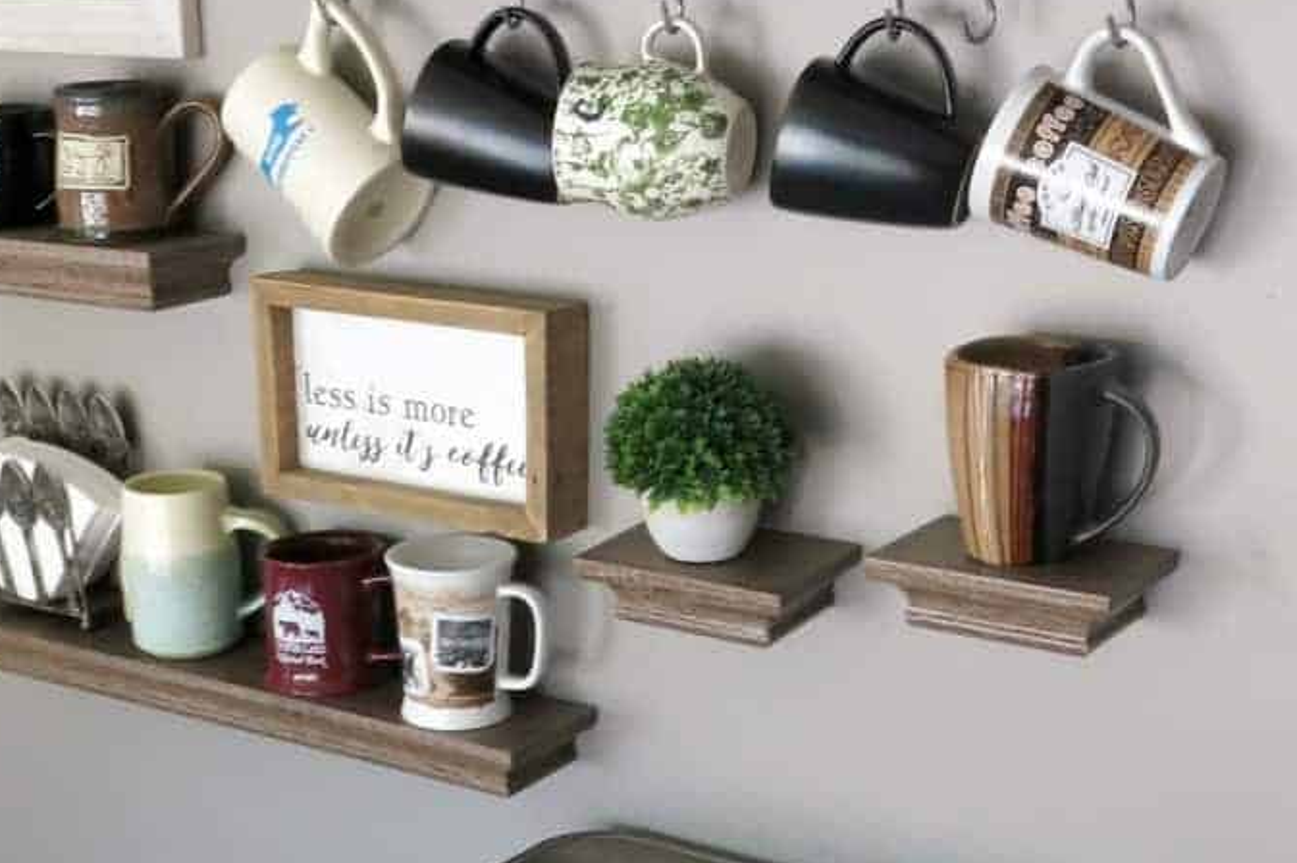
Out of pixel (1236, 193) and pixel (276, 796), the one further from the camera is pixel (276, 796).
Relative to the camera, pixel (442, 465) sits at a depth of 5.9 ft.
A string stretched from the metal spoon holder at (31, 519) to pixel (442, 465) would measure 0.9 ft.
